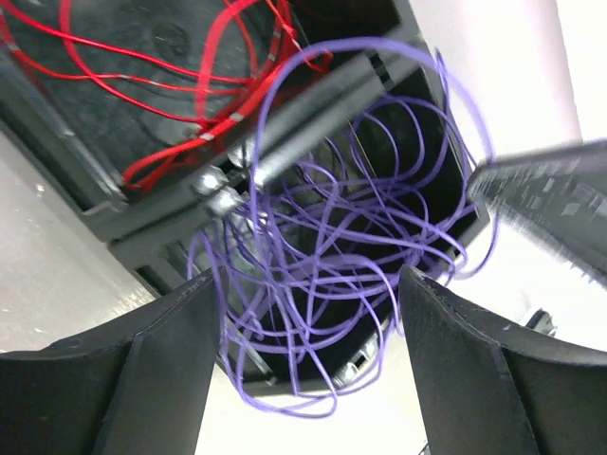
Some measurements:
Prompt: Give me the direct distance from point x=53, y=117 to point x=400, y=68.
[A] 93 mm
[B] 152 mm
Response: B

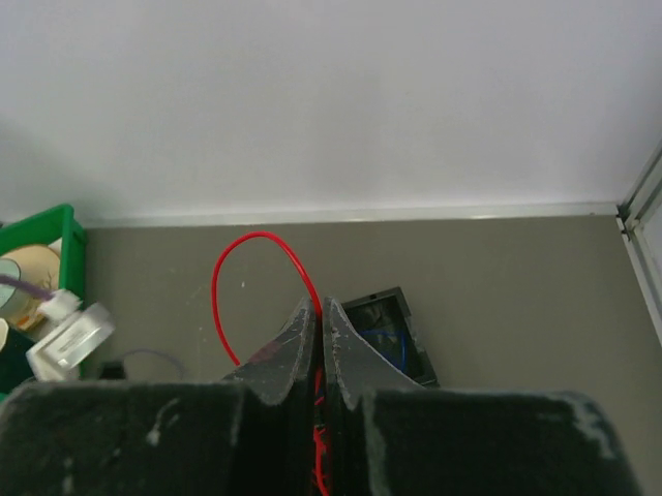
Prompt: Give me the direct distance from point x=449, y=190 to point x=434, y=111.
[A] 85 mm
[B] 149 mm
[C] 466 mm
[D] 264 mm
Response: B

